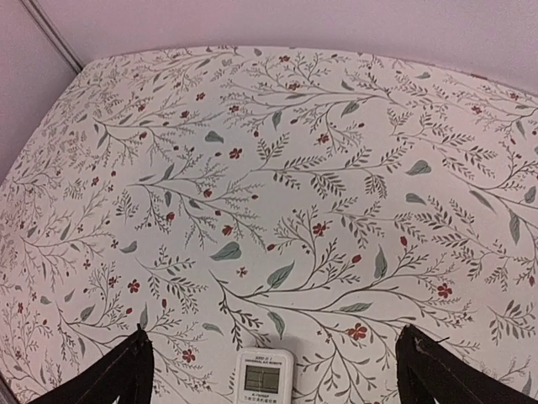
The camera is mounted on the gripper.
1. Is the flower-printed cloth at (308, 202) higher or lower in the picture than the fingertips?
higher
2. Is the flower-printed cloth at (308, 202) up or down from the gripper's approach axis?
down
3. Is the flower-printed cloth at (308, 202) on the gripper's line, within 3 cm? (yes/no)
no
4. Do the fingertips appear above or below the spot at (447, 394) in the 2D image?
above
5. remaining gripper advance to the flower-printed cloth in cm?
20.6 cm
